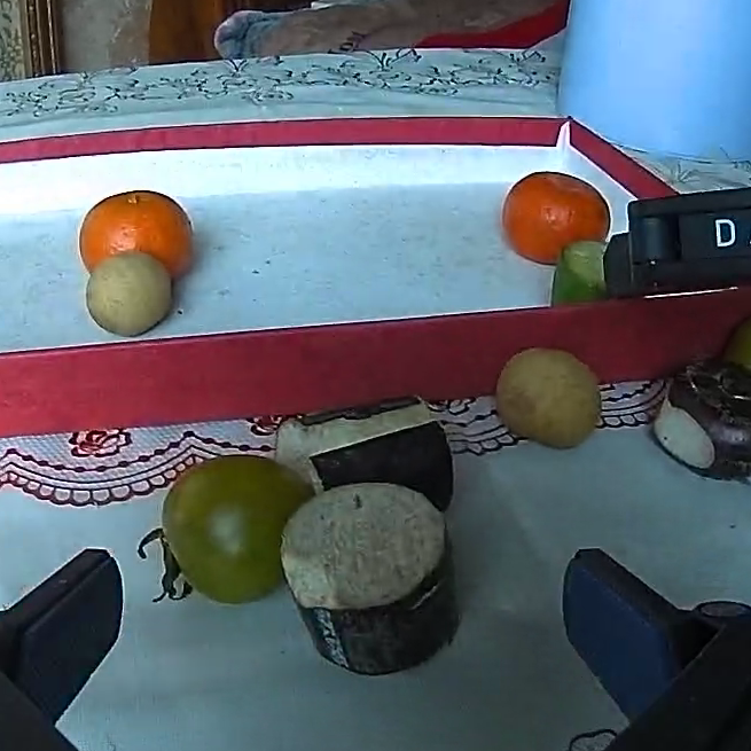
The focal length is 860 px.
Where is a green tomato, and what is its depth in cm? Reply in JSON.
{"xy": [233, 529], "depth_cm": 18.2}
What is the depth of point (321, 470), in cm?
19.3
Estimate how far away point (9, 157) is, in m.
0.375
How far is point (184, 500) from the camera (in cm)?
18.7
